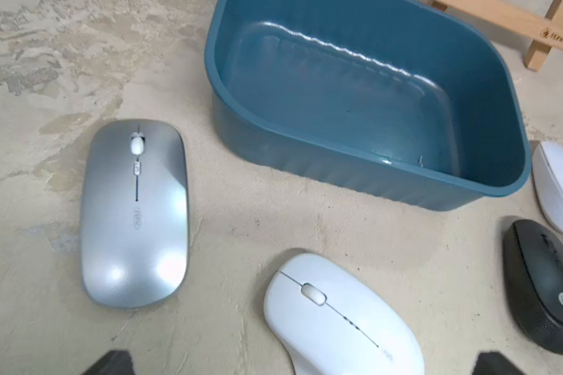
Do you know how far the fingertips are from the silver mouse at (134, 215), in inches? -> 5.4in from the fingertips.
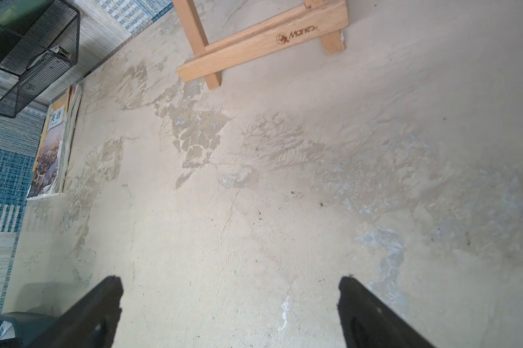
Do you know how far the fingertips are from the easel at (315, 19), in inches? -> 8.3in from the fingertips.
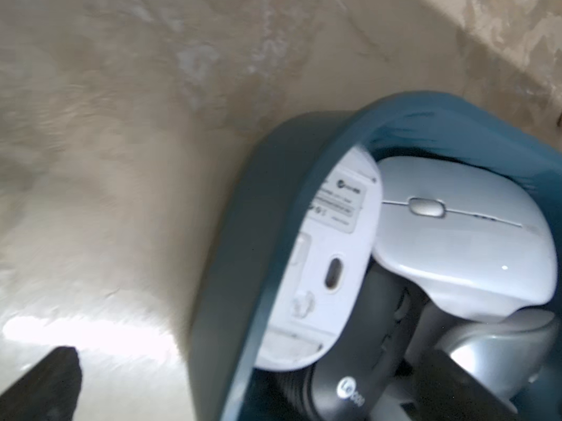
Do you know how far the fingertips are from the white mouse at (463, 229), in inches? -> 4.2in from the fingertips.
